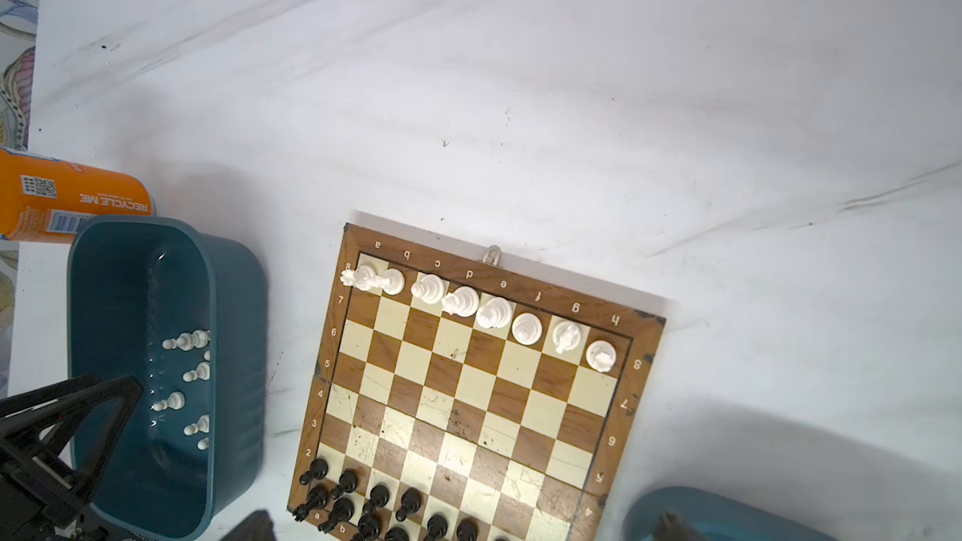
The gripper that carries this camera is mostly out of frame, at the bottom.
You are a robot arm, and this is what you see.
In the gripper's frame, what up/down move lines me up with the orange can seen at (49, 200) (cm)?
up 2.5cm
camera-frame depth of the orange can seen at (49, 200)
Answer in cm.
~30.0cm
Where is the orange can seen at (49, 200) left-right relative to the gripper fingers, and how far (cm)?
left 31.7cm
